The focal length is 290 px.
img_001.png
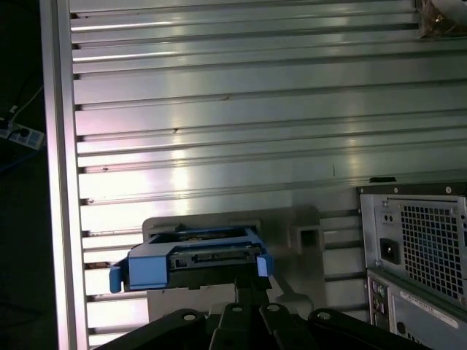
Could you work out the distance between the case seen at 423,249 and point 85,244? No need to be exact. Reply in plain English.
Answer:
Point 85,244 lies at a distance from the case seen at 423,249 of about 37 cm.
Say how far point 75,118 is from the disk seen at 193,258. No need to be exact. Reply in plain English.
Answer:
As the crow flies, point 75,118 to the disk seen at 193,258 is 27 cm.
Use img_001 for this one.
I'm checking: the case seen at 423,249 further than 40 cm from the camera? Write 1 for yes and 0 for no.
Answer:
0
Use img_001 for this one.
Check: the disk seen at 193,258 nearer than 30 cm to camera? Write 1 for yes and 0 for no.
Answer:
1
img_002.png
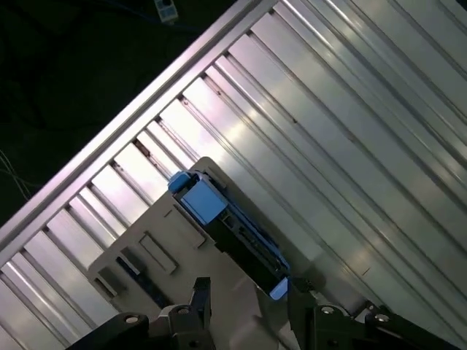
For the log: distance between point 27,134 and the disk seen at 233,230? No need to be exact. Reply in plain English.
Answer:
distance from point 27,134 to the disk seen at 233,230 is roughly 134 cm
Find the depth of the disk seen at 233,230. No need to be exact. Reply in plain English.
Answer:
The z-distance from the camera to the disk seen at 233,230 is 21 cm.
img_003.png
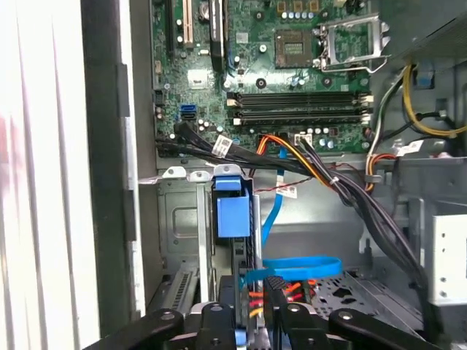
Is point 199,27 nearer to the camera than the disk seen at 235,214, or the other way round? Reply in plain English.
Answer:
Of point 199,27 and the disk seen at 235,214, the one nearer the lens is the disk seen at 235,214.
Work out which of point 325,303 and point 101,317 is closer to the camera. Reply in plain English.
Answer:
Out of point 325,303 and point 101,317, closest to the camera is point 101,317.
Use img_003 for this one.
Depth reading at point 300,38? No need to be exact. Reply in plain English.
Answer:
Measured from the camera, point 300,38 is 32 cm away.
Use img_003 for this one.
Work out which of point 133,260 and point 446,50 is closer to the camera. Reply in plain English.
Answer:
Of point 133,260 and point 446,50, the shallower in depth is point 133,260.
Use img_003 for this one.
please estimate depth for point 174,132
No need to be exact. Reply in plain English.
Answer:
The camera is separated from point 174,132 by 30 cm.
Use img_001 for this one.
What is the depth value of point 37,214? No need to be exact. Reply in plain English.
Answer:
Relative to the camera, point 37,214 sits at a depth of 116 cm.
